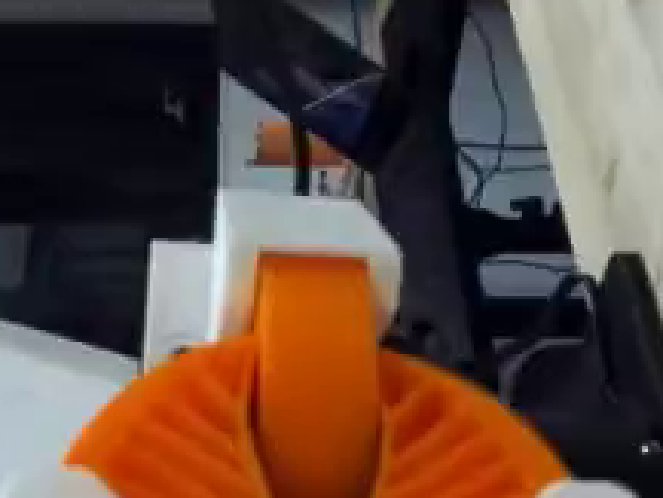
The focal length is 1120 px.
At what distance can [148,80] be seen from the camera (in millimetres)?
3655

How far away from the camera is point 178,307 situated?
0.283 m

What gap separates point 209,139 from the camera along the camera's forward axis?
3.543 meters

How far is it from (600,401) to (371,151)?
2.141 feet

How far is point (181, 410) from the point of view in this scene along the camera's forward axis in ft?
0.469

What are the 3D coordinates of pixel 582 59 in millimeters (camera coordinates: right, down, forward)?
(125, -94, 569)

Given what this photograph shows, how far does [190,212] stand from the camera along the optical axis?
11.226 ft

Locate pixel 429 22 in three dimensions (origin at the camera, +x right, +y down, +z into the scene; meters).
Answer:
(0.128, -0.299, 1.505)

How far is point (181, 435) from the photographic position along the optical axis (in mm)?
138

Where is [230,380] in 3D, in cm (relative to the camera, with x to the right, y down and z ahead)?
(-1.4, 1.8, 15.0)

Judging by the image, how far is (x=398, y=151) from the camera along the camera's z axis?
3.585 ft

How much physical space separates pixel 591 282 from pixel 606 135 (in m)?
0.071

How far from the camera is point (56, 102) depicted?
3.556 meters

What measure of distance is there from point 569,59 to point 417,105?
481mm

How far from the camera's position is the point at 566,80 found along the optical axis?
1.968ft
